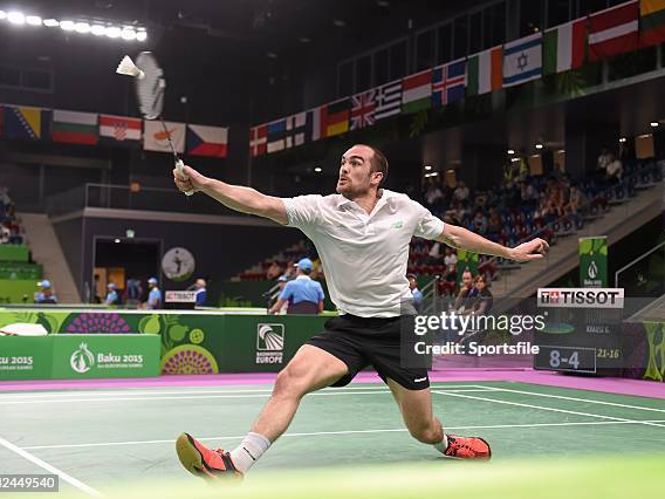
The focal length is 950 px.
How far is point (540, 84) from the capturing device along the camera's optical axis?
22.3 metres

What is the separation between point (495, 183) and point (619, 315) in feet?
53.0

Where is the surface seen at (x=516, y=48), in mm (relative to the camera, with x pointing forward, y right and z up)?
(22749, 4433, 4827)

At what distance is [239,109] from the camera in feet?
124

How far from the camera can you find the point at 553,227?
23355mm

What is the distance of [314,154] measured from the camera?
3139 centimetres

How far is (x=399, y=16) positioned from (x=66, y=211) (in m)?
13.3

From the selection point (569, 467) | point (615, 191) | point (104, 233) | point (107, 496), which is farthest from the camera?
point (104, 233)

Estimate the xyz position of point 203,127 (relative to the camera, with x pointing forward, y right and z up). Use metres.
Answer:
(36.14, -4.94, 4.67)

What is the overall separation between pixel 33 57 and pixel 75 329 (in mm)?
25223

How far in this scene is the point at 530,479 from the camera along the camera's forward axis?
5203 millimetres

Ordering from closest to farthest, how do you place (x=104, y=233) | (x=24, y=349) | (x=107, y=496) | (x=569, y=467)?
(x=107, y=496) → (x=569, y=467) → (x=24, y=349) → (x=104, y=233)

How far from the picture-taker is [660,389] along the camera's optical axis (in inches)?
502

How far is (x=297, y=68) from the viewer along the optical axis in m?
35.4

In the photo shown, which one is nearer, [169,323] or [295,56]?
[169,323]

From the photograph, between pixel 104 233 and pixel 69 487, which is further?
pixel 104 233

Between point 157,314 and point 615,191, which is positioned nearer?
point 157,314

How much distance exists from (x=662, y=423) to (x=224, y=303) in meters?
24.5

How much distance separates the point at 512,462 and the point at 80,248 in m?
27.6

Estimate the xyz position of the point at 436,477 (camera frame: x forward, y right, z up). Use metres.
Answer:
(5.26, 0.58, -1.27)

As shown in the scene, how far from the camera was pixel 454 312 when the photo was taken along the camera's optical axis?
1679cm

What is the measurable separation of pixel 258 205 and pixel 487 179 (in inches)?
1018

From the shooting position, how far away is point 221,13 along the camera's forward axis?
99.1 feet
